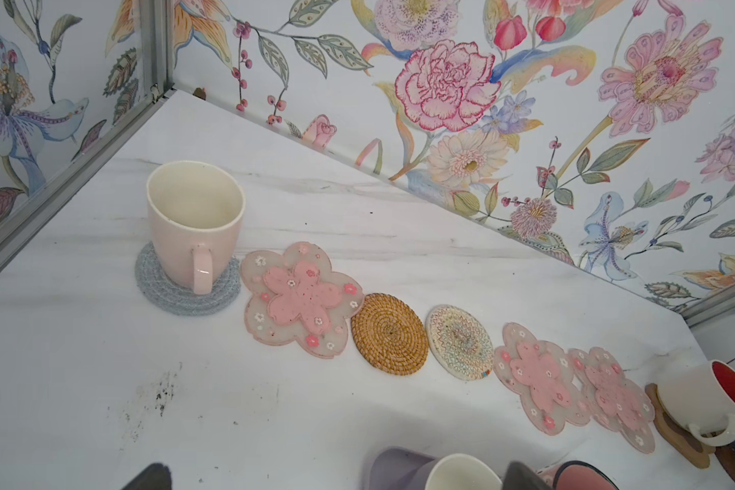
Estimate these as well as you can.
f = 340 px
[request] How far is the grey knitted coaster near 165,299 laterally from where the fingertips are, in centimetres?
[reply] I'd say 16.9 centimetres to the left.
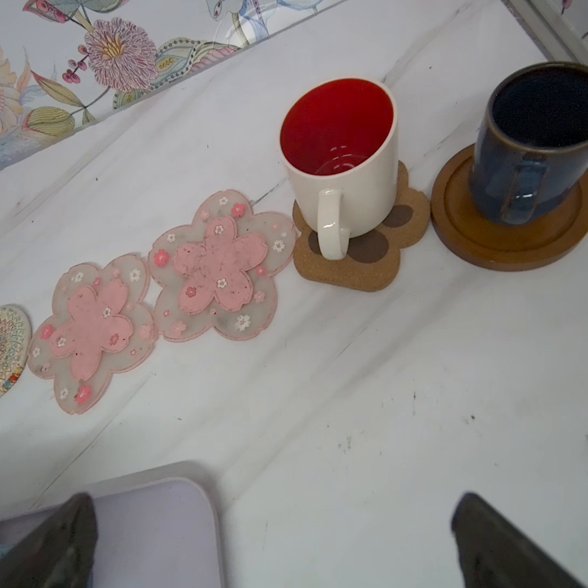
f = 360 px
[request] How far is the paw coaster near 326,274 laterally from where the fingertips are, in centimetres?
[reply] I'd say 5.0 centimetres to the right.
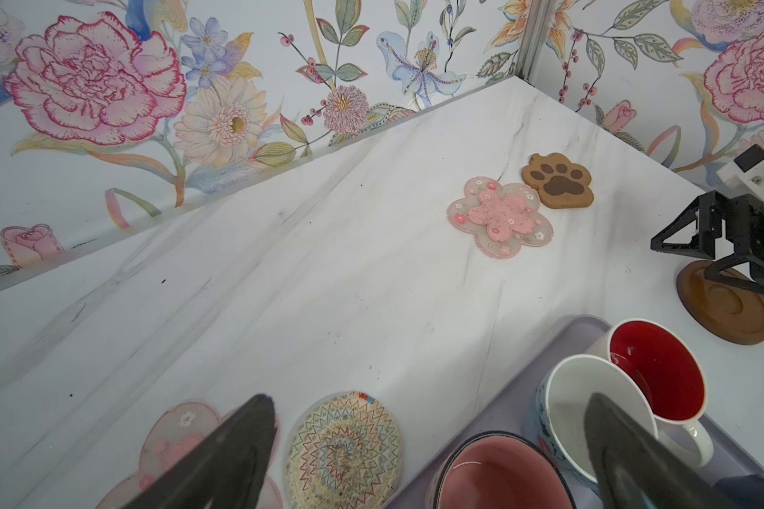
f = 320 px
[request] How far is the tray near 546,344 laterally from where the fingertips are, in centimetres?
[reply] I'd say 13.5 centimetres to the right.
